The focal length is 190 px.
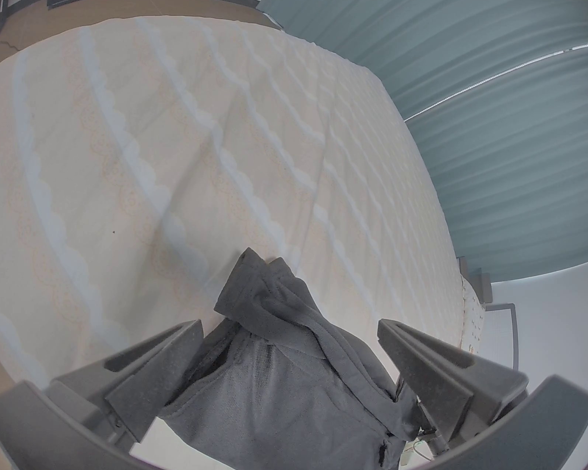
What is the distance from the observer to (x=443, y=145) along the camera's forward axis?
3.556ft

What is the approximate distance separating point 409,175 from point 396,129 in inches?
9.44

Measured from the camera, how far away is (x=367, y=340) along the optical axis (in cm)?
25.3

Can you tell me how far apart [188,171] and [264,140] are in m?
0.100

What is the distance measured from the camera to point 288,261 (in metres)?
0.185

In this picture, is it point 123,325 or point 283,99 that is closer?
point 123,325

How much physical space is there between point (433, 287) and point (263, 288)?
25.83 inches

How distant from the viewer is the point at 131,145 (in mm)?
112

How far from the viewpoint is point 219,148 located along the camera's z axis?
6.42 inches

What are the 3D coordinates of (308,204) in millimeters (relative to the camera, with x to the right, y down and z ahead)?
(17, -35, 220)

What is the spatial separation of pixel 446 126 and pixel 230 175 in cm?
155.7

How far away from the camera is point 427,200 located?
73.0 centimetres

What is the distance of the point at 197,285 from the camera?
5.11 inches

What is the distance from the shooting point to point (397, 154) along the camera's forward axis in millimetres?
557

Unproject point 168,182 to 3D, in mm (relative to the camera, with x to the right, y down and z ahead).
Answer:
(-95, -40, 125)

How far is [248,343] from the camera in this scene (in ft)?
0.435

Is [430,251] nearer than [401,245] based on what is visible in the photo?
No

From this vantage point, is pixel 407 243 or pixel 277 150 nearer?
pixel 277 150

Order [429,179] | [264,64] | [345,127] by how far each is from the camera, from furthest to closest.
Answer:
[429,179] > [345,127] > [264,64]

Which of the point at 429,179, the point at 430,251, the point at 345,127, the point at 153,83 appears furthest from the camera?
the point at 429,179

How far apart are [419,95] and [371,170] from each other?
1.253 meters

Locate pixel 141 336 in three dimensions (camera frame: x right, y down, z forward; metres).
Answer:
(-0.100, 0.068, 0.096)

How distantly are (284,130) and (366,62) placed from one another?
1495mm
